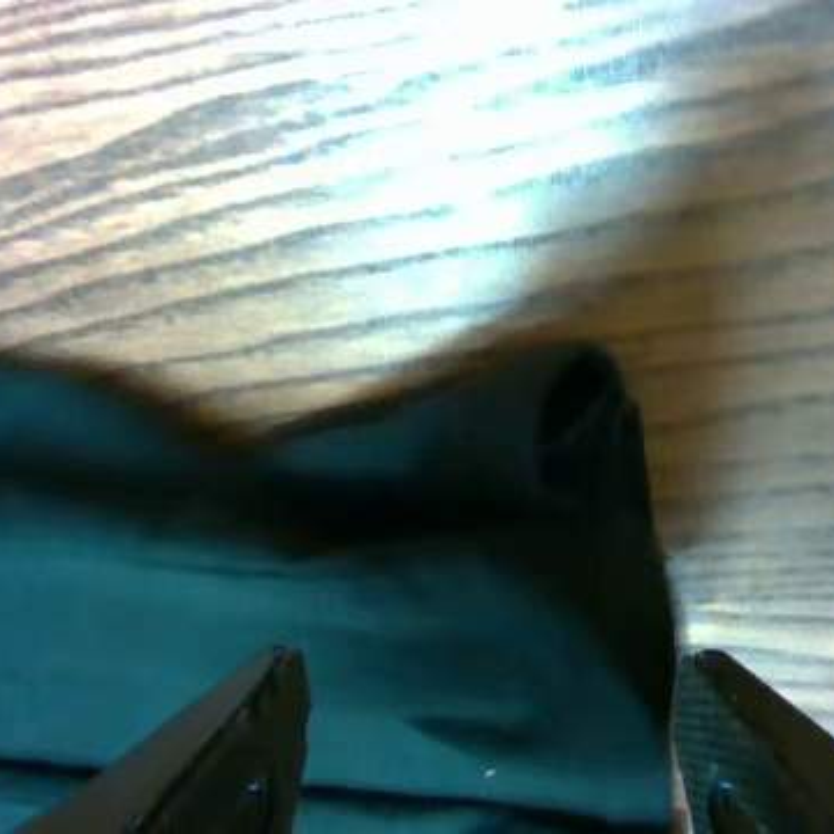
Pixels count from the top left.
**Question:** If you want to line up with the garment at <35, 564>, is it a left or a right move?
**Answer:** left

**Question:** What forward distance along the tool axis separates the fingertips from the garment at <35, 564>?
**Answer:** about 3.8 in

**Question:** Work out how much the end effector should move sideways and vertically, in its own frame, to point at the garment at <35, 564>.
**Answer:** left by 4.9 in and down by 2.0 in

